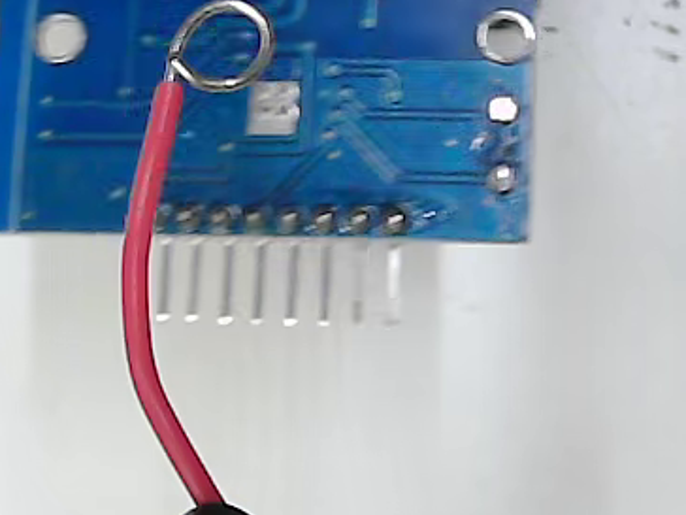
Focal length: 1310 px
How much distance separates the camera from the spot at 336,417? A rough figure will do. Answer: I'd say 28cm.
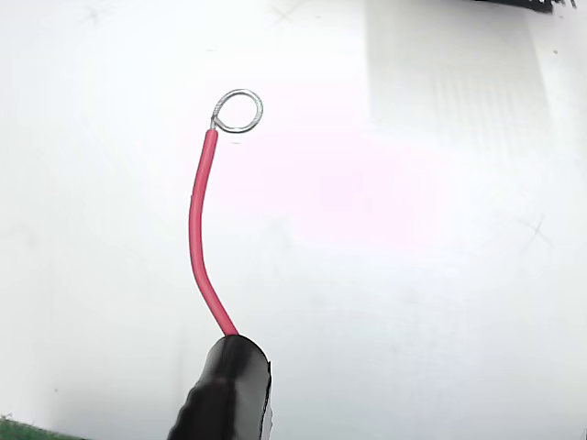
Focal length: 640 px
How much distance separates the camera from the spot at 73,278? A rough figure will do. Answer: I'd say 24cm.
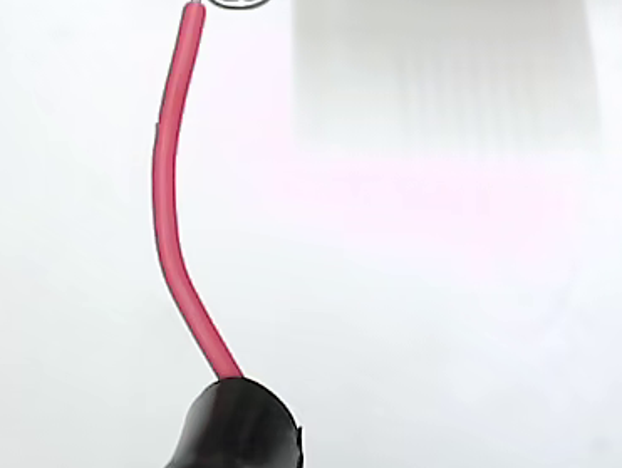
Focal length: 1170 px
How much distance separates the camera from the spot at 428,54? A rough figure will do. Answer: I'd say 34cm.
